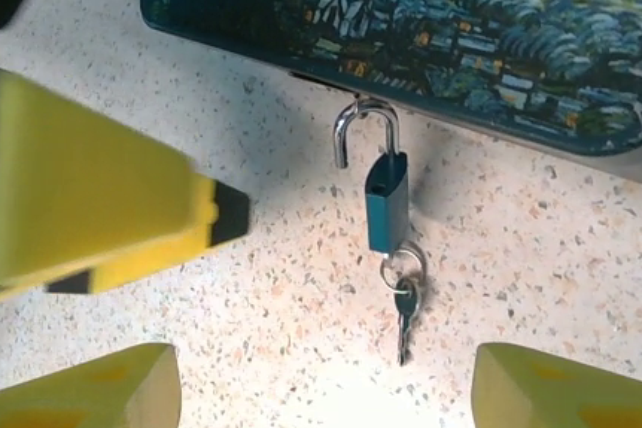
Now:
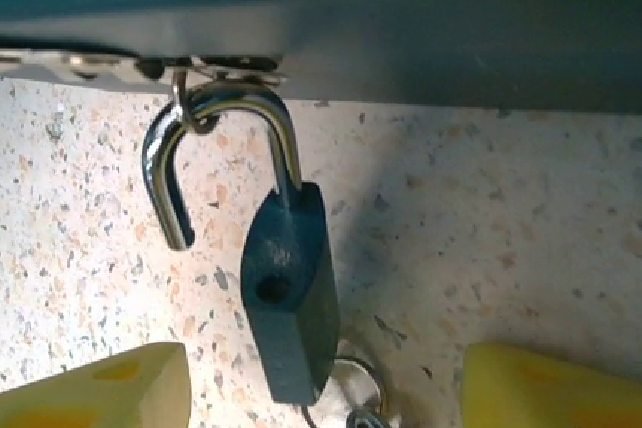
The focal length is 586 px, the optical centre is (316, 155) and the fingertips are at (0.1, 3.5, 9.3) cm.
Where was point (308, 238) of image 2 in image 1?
[397, 172]
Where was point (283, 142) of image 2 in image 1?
[393, 128]
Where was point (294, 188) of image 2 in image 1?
[395, 152]
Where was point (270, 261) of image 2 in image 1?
[379, 179]
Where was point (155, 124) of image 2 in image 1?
[343, 112]
